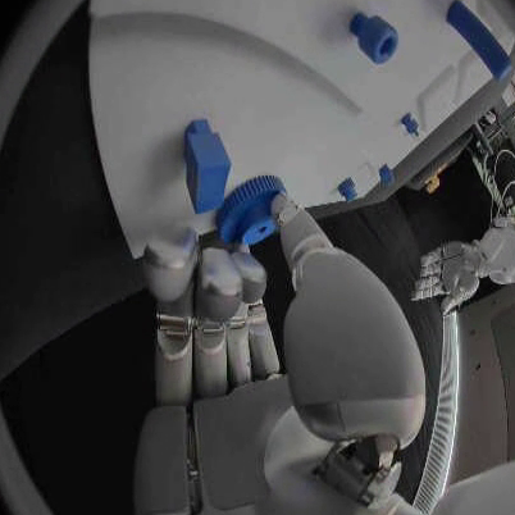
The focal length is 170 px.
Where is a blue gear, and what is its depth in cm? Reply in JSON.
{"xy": [246, 217], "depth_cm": 12.7}
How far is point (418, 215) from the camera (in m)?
2.018
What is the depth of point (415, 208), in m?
2.024
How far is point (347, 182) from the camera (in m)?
0.195
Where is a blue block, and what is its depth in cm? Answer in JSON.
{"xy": [208, 162], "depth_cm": 4.9}
